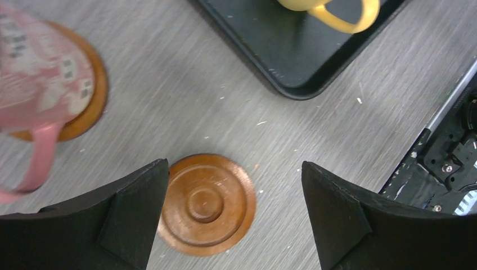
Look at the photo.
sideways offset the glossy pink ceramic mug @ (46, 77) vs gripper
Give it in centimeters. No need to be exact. Left by 11 cm
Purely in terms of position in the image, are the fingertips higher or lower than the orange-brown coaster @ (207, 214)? Higher
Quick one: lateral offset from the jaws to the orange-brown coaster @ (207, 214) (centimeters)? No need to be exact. Left by 3 cm
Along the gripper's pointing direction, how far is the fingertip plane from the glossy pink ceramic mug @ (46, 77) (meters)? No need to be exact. Approx. 0.04 m
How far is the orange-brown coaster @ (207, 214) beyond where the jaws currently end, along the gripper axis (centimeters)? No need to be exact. Approx. 2 cm
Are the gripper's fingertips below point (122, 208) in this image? No
